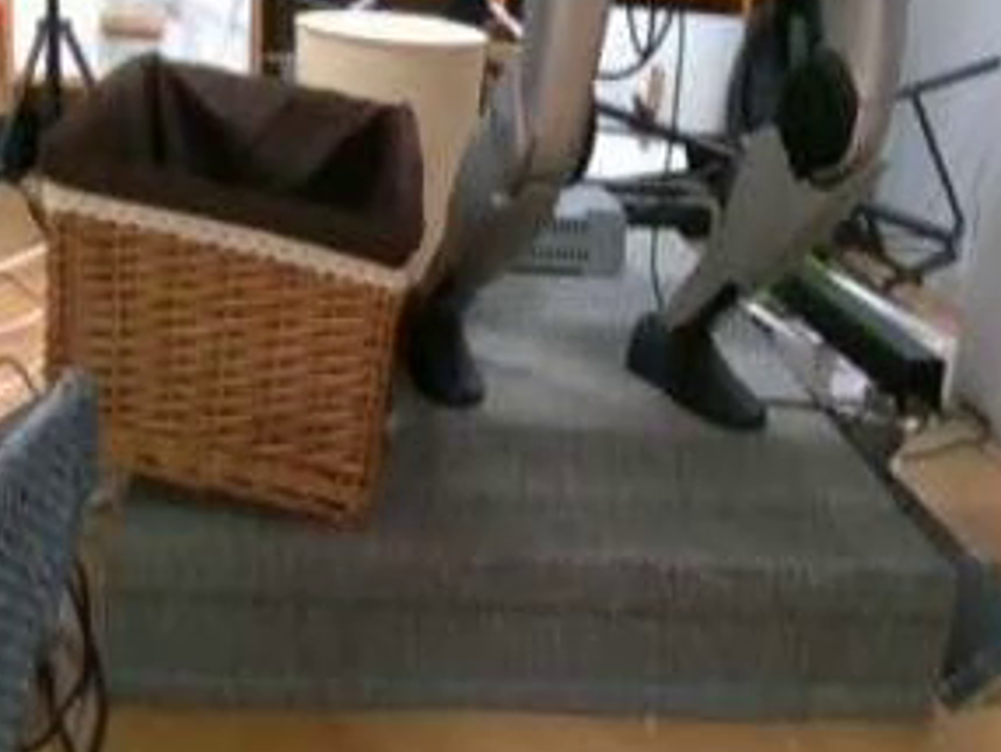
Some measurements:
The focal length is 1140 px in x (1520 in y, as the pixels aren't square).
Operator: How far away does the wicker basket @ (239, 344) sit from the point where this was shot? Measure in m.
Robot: 0.973 m.
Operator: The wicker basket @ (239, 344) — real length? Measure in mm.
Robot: 292 mm.
